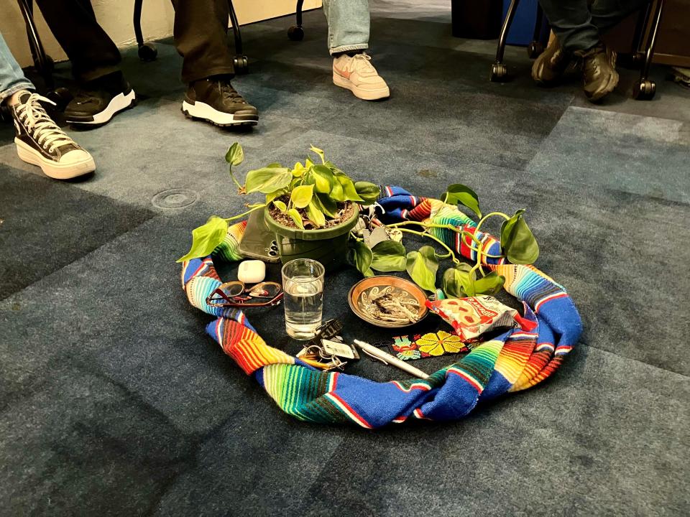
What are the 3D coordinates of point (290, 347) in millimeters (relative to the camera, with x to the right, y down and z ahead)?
(-86, 141, 859)

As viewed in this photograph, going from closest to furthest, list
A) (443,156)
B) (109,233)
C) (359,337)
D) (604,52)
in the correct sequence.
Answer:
(359,337), (109,233), (443,156), (604,52)

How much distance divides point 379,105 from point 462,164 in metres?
0.56

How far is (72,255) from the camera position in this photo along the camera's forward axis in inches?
42.4

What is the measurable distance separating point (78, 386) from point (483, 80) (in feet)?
6.22

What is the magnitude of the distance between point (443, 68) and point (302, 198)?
167 cm

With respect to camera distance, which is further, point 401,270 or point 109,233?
point 109,233

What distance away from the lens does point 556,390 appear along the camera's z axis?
777 mm

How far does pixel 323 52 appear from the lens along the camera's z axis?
2521 mm

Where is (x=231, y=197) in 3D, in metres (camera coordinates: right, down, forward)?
(-0.27, -0.15, 1.30)

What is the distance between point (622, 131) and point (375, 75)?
0.84m

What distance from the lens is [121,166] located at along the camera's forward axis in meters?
1.46

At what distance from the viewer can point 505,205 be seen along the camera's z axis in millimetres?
1283

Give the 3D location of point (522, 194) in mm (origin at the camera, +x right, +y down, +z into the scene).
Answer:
(433, -157, 1332)

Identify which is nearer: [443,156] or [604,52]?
[443,156]

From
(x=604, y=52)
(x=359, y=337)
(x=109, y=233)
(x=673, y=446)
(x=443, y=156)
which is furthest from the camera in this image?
(x=604, y=52)

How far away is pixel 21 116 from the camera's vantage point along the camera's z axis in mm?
1452

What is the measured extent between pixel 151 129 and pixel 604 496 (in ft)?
5.09

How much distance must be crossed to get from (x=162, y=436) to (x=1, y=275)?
0.55 metres

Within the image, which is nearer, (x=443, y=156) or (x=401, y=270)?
(x=401, y=270)

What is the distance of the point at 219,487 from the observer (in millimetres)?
642

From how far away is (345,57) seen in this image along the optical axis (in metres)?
2.02

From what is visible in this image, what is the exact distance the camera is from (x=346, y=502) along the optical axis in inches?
24.6
